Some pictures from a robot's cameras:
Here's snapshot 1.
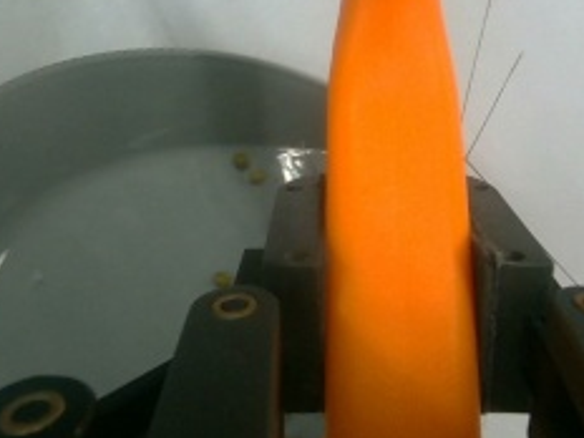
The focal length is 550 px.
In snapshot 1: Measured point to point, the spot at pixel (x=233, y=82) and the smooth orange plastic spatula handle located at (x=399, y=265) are 121 mm apart.
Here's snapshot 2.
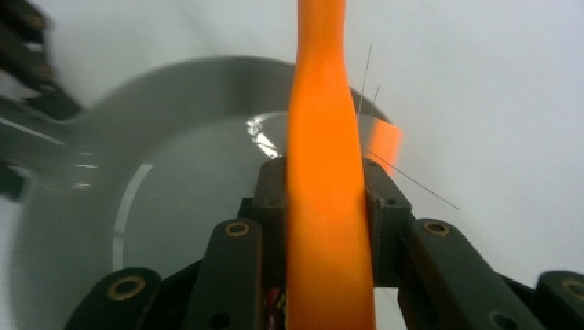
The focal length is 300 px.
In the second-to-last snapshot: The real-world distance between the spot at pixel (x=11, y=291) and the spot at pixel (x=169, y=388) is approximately 151 mm.
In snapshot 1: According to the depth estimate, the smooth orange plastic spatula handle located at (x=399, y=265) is 81 mm from the camera.
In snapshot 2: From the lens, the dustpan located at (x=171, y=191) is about 170 mm away.
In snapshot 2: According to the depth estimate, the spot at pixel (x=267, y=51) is 205 mm from the camera.
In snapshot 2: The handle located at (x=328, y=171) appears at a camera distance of 86 mm.
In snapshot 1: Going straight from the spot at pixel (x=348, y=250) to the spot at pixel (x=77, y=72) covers 121 mm.
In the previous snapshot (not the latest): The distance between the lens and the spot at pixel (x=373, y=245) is 83 mm.
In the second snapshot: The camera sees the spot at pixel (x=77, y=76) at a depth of 204 mm.
